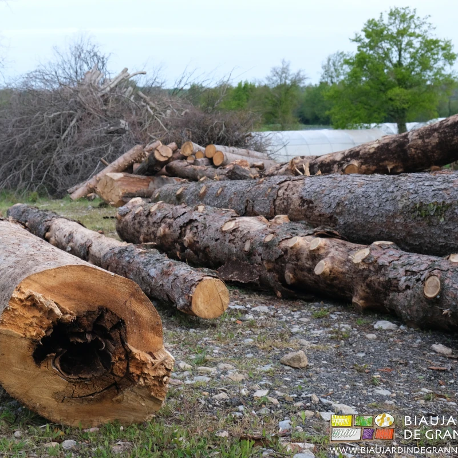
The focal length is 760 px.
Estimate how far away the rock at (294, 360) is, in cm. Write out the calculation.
Endpoints: (280, 362), (306, 356)
Real size ~ 14.8 cm
Size in the image = sqrt((306 - 280)**2 + (362 - 356)**2) = 27 px
Distance = focal length * real size / size in the image = 760 * 14.8 / 27 = 416.6 cm
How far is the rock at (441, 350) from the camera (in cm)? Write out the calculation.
Endpoints: (431, 345), (452, 354)
Real size ~ 13.2 cm
Size in the image = sqrt((452 - 431)**2 + (354 - 345)**2) = 23 px
Distance = focal length * real size / size in the image = 760 * 13.2 / 23 = 436.2 cm
